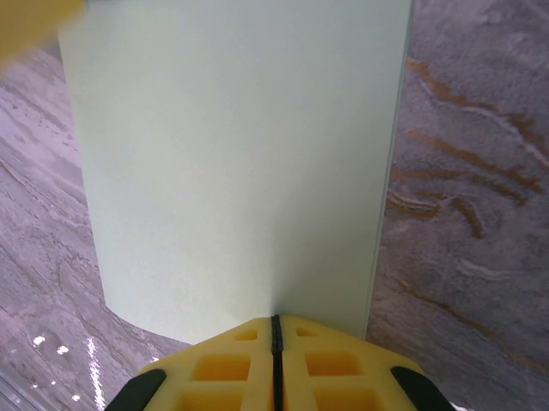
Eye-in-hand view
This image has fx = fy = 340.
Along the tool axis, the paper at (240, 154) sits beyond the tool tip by 0.7 cm.
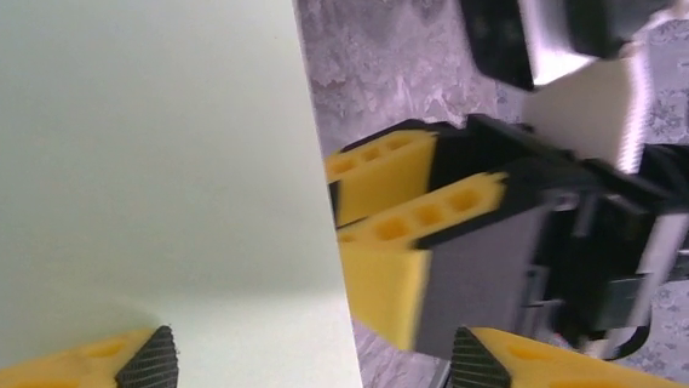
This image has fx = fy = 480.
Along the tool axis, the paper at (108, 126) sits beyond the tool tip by 0.6 cm.
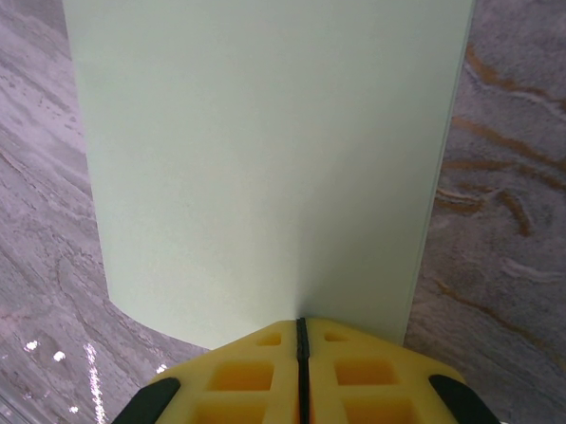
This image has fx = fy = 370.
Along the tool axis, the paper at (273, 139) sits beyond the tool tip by 0.7 cm.
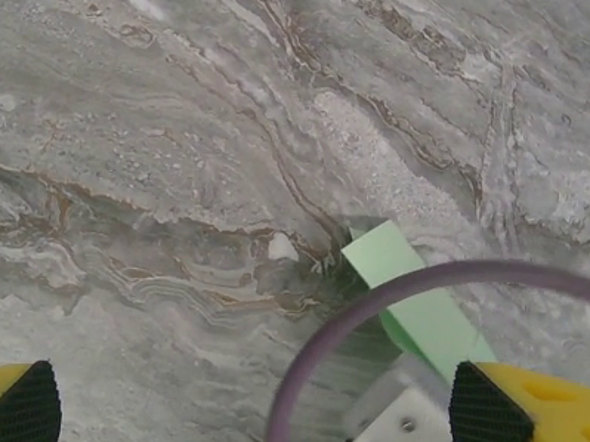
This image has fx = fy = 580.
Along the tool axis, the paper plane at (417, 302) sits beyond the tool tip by 20.1 cm.
